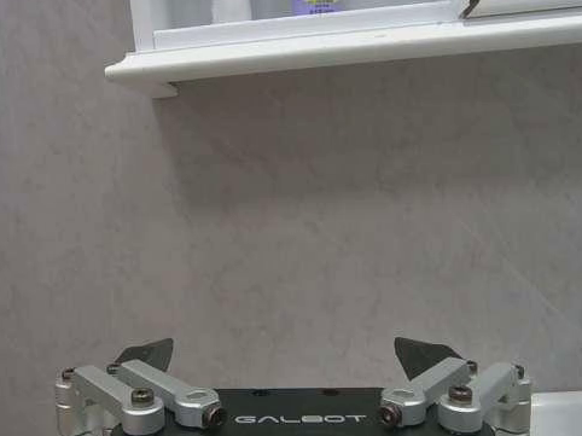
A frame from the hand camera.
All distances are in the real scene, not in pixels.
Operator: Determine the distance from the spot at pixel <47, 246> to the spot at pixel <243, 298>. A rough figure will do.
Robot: 24 centimeters
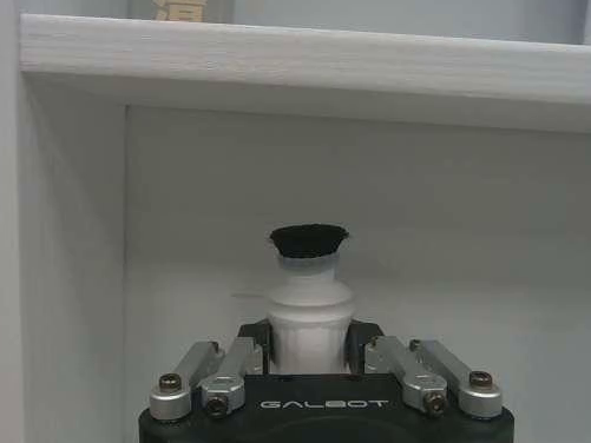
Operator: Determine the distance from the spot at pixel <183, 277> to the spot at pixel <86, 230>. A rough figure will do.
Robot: 6 centimeters
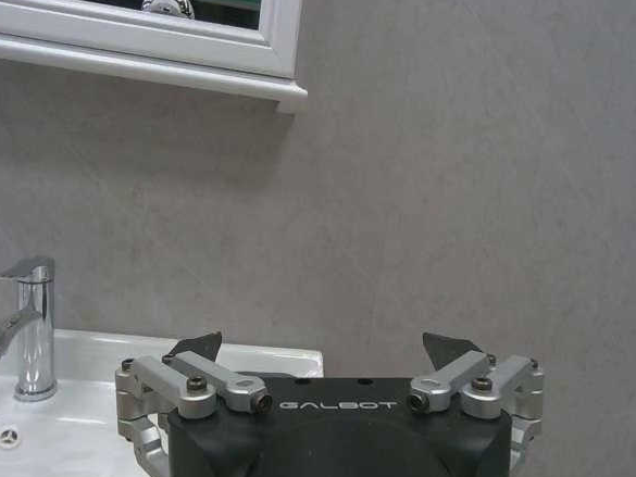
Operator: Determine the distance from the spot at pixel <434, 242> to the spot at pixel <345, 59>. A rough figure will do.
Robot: 32 centimeters
